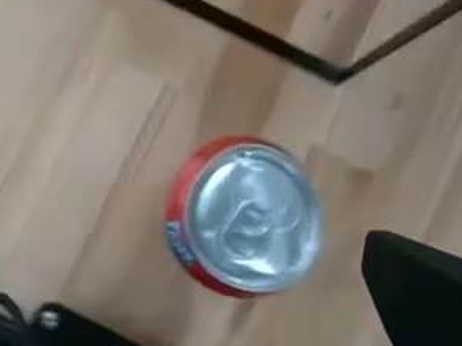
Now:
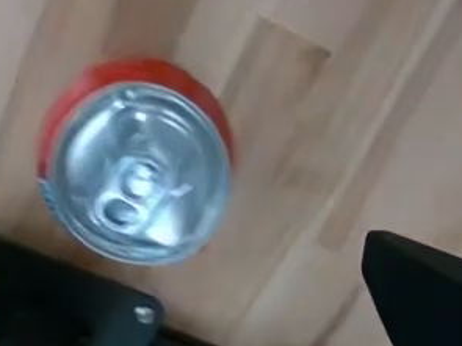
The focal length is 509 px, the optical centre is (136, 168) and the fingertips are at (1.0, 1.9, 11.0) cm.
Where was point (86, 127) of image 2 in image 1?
[215, 174]
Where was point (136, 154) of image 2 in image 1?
[251, 199]
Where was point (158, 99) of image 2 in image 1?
[268, 159]
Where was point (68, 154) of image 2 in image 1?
[199, 197]
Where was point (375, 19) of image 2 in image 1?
[406, 150]
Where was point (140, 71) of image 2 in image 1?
[251, 140]
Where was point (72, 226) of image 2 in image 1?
[198, 257]
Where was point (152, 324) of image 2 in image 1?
out of view
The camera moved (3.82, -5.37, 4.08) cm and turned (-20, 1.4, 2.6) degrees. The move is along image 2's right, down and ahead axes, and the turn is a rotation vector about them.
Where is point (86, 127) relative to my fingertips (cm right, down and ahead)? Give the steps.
In image 1: (215, 174)
Lens distortion: small
Without the rotation = (215, 174) rotated by (20, -1.4, -2.6) degrees = (203, -14)
Shift in y = -14 − 127 = -141 px
Pixels from centre = -14 − 168 = -182 px
Depth = (focal length × move down − pixels from centre × move ahead) ÷ shift = (509 × (-5.37) − (-182) × 4.08) ÷ (-141) = (-2733.33 − (-742.56)) ÷ (-141) = -1990.77 ÷ (-141) = 14.1 cm
Right of the camera = (x − centre x) × depth ÷ focal length = (86 − 136) × 14.1 ÷ 509 = -1.4 cm
Down from the camera = (y − centre y) × depth ÷ focal length = (127 − 168) × 14.1 ÷ 509 = -1.1 cm
From the fingertips = (right, down, depth) − fingertips = (-1.4, -1.1, 14.1) − (1.0, 1.9, 11.0) = (-2.4, -3.0, 3.1) cm
Between the fingers? no
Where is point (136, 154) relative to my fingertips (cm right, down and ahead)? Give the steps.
In image 1: (251, 199)
Lens distortion: small
Without the rotation = (251, 199) rotated by (20, -1.4, -2.6) degrees = (240, 12)
Shift in y = 12 − 154 = -142 px
Pixels from centre = 12 − 168 = -156 px
Depth = (focal length × move down − pixels from centre × move ahead) ÷ shift = (509 × (-5.37) − (-156) × 4.08) ÷ (-142) = (-2733.33 − (-636.48)) ÷ (-142) = -2096.85 ÷ (-142) = 14.8 cm
Right of the camera = (x − centre x) × depth ÷ focal length = (136 − 136) × 14.8 ÷ 509 = 0.0 cm
Down from the camera = (y − centre y) × depth ÷ focal length = (154 − 168) × 14.8 ÷ 509 = -0.4 cm
From the fingertips = (right, down, depth) − fingertips = (0.0, -0.4, 14.8) − (1.0, 1.9, 11.0) = (-1.0, -2.3, 3.8) cm
Between the fingers? no
